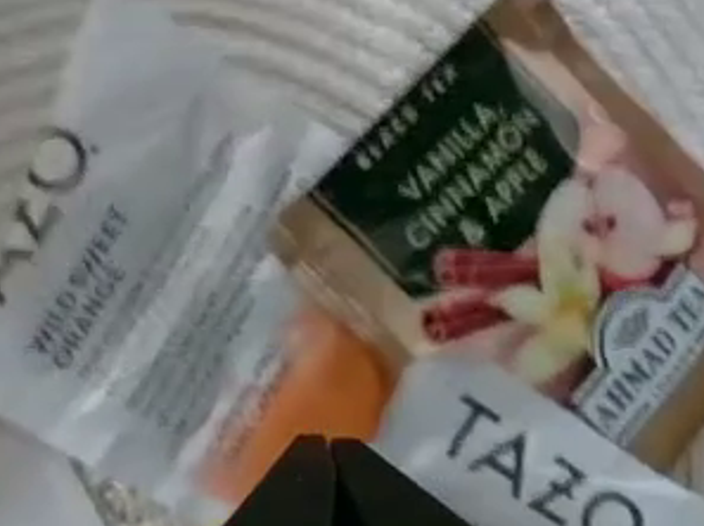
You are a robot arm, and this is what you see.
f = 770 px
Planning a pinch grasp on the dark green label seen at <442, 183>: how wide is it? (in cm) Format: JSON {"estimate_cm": 4.1}
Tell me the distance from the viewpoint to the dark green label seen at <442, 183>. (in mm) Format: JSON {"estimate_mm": 125}
